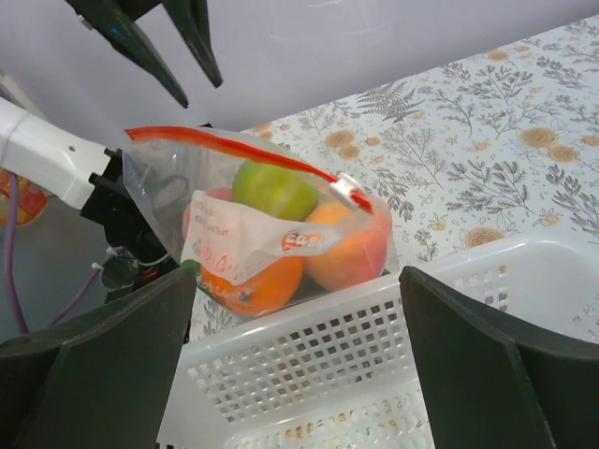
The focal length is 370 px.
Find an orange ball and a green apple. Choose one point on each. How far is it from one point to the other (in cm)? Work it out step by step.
Orange ball: at (269, 290), depth: about 25.3 cm
Green apple: at (267, 187), depth: about 29.1 cm
Difference across the image: about 7.5 cm
Depth difference = 29.1 - 25.3 = 3.8 cm
Straight-line distance = sqrt(difference across the image^2 + depth difference^2) = sqrt(7.5^2 + 3.8^2) = 8.4 cm
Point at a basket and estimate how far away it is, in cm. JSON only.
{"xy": [316, 374], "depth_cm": 29.7}
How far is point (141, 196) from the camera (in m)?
0.311
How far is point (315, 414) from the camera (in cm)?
31.6
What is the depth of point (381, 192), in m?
0.470
